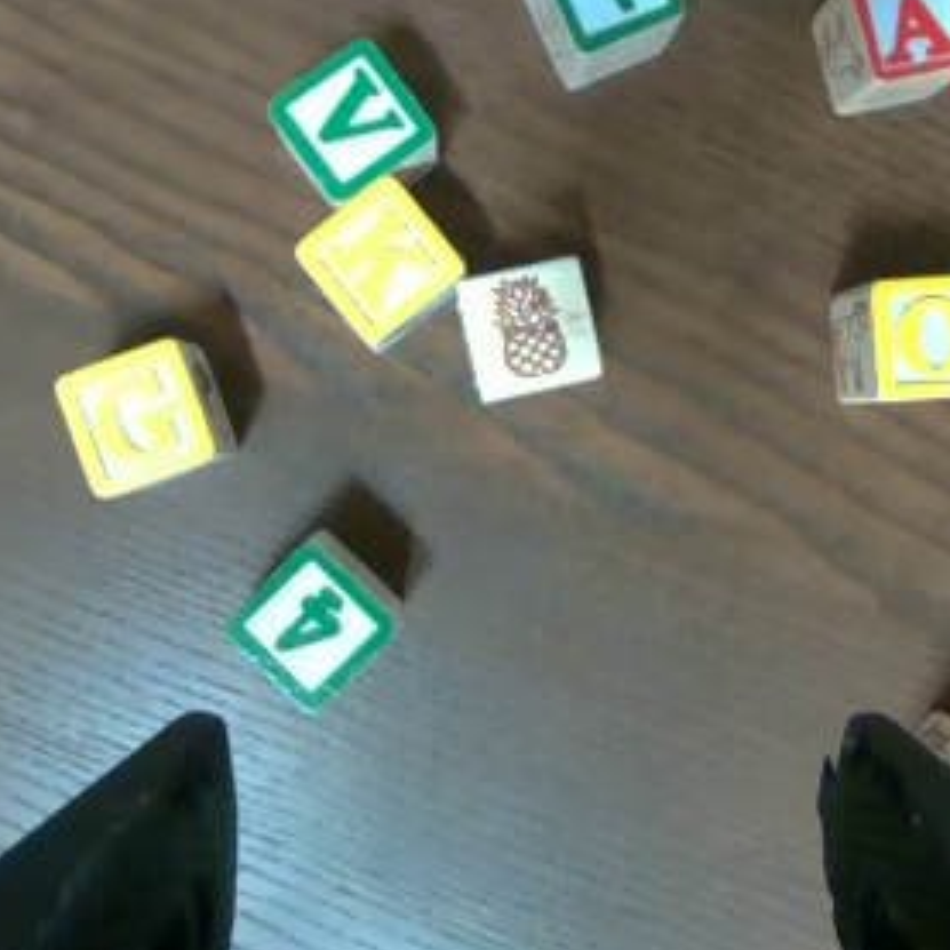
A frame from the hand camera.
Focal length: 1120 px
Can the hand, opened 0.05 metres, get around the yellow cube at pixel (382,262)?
Yes.
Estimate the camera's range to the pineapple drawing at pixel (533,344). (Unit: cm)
26.6 centimetres.
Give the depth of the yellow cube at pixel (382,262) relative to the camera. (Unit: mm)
265 millimetres.
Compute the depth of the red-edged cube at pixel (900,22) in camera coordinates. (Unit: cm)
27.6 centimetres.
